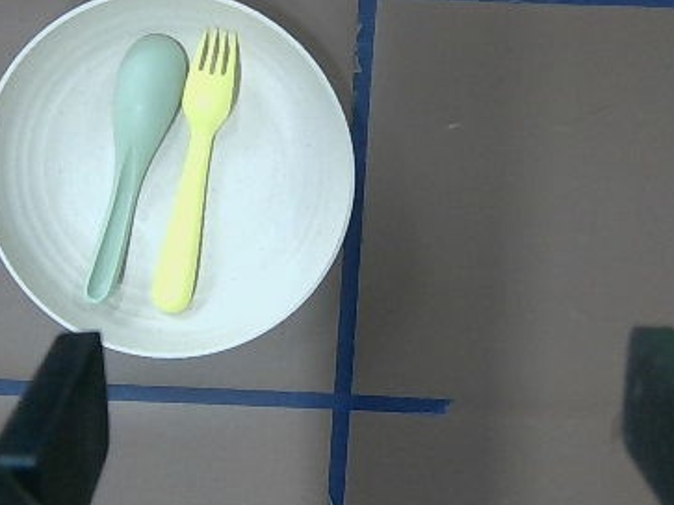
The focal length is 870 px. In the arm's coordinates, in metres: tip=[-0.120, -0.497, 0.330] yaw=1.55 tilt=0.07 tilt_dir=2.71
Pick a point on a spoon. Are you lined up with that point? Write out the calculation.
Spoon: at (151, 73)
Spot straight below the gripper: (320, 133)
Error right in the image ≈ -0.089 m
Error up in the image ≈ 0.034 m
Image right, in the arm's axes = (cos(yaw), sin(yaw)) = (cos(1.55), sin(1.55)) = (0.021, 1.000)
Image up, in the arm's axes = (-sin(yaw), cos(yaw)) = (-1.000, 0.021)
Move = error right * image right + error up * image up = -0.089 * (0.021, 1.000) + 0.034 * (-1.000, 0.021) = (-0.036, -0.088) m
Goal = tip + move = (-0.120, -0.497) + (-0.036, -0.088) = (-0.156, -0.585) m
Length of the move = sqrt((-0.036)^2 + (-0.088)^2) = 0.095 m
Lined up (within 0.02 m)? 0.095 >= 0.02, so no
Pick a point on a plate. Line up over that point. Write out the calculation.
Plate: at (283, 173)
Spot straight below the gripper: (320, 133)
Error right in the image ≈ -0.021 m
Error up in the image ≈ -0.023 m
Image right, in the arm's axes = (cos(yaw), sin(yaw)) = (cos(1.55), sin(1.55)) = (0.021, 1.000)
Image up, in the arm's axes = (-sin(yaw), cos(yaw)) = (-1.000, 0.021)
Move = error right * image right + error up * image up = -0.021 * (0.021, 1.000) + (-0.023) * (-1.000, 0.021) = (0.023, -0.021) m
Goal = tip + move = (-0.120, -0.497) + (0.023, -0.021) = (-0.097, -0.518) m
Length of the move = sqrt(0.023^2 + (-0.021)^2) = 0.031 m
Lined up to begin with (within 0.02 m)? 0.031 >= 0.02, so no
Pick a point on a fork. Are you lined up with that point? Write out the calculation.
Fork: at (208, 90)
Spot straight below the gripper: (320, 133)
Error right in the image ≈ -0.059 m
Error up in the image ≈ 0.025 m
Image right, in the arm's axes = (cos(yaw), sin(yaw)) = (cos(1.55), sin(1.55)) = (0.021, 1.000)
Image up, in the arm's axes = (-sin(yaw), cos(yaw)) = (-1.000, 0.021)
Move = error right * image right + error up * image up = -0.059 * (0.021, 1.000) + 0.025 * (-1.000, 0.021) = (-0.026, -0.058) m
Goal = tip + move = (-0.120, -0.497) + (-0.026, -0.058) = (-0.146, -0.555) m
Length of the move = sqrt((-0.026)^2 + (-0.058)^2) = 0.064 m
Lined up (within 0.02 m)? 0.064 >= 0.02, so no
